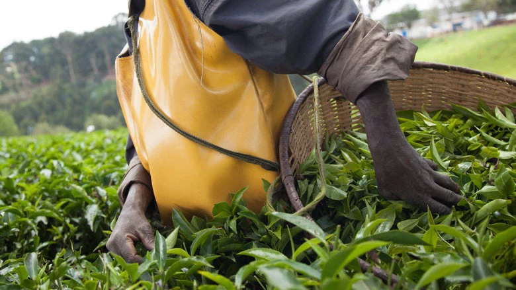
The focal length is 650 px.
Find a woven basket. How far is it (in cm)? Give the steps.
Location: (404, 98)
Endpoints: (281, 139), (515, 80)
Apparent span = √((515 − 281)² + (139 − 80)²) = 241 px
Real span ≈ 46.3 cm
Depth = focal length × real span / apparent span = 650 × 46.3 / 241 = 124.9 cm
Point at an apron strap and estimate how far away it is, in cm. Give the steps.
Location: (173, 125)
Endpoints: (127, 24), (271, 170)
Apparent span = √((271 − 127)² + (170 − 24)²) = 205 px
Real span ≈ 32.6 cm
Depth = focal length × real span / apparent span = 650 × 32.6 / 205 = 103.4 cm
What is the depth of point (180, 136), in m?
1.015
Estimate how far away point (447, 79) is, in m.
1.249
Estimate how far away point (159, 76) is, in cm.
103.3
